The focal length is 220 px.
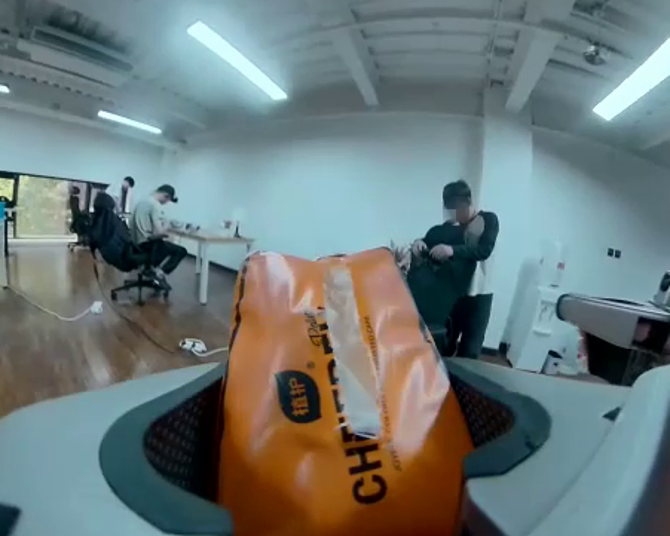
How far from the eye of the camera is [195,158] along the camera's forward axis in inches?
137.69

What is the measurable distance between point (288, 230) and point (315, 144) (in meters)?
1.201

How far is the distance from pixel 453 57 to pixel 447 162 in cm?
106.9

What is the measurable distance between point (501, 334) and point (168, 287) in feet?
12.569

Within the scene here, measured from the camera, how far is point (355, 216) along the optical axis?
2608 mm

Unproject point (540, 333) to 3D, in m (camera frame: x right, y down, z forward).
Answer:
(2.043, 0.701, 1.759)

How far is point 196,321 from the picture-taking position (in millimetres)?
2006

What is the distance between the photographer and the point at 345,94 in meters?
2.354

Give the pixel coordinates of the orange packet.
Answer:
(343, 465)

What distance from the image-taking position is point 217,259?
3539mm

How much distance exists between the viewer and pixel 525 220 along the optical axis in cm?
184.0

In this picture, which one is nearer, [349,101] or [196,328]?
[196,328]

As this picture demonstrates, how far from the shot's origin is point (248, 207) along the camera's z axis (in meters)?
3.184

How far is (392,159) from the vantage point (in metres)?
2.336

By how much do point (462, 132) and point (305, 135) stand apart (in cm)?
195.2

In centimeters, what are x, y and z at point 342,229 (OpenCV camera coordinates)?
(9.0, -46.9, 269.6)

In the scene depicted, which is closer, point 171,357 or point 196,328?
point 171,357

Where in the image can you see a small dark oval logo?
(293, 394)

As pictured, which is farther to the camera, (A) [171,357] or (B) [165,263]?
(B) [165,263]
